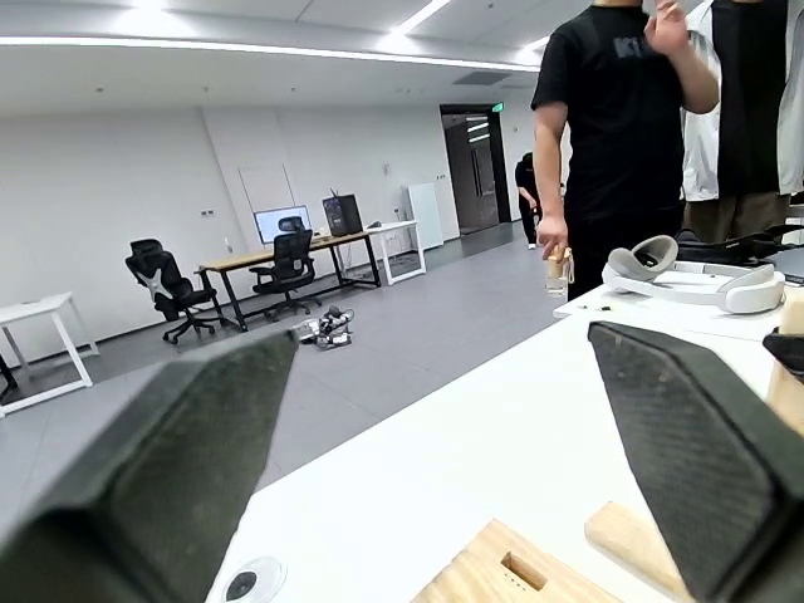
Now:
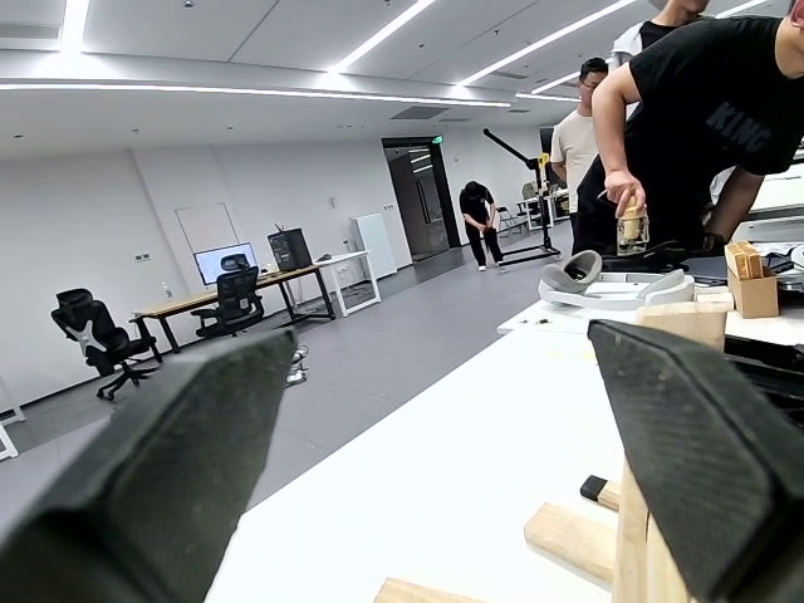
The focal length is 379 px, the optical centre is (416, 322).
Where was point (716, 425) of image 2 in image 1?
on the gripper
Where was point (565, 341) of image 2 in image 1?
hidden
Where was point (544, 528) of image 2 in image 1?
[608, 527]
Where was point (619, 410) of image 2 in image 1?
on the gripper
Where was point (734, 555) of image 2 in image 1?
on the gripper
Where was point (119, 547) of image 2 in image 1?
on the gripper
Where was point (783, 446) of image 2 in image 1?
on the gripper
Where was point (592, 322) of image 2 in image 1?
on the gripper
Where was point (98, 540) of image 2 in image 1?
on the gripper
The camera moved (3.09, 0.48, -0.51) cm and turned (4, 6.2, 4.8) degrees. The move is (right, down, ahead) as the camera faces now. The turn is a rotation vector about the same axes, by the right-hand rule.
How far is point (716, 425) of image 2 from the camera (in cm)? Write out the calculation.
In image 1: it moves with the camera, so can't triangulate
Estimated depth ≈ 5.5 cm
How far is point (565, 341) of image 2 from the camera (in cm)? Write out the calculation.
In image 1: hidden, so can't triangulate
Estimated depth ≈ 73.4 cm
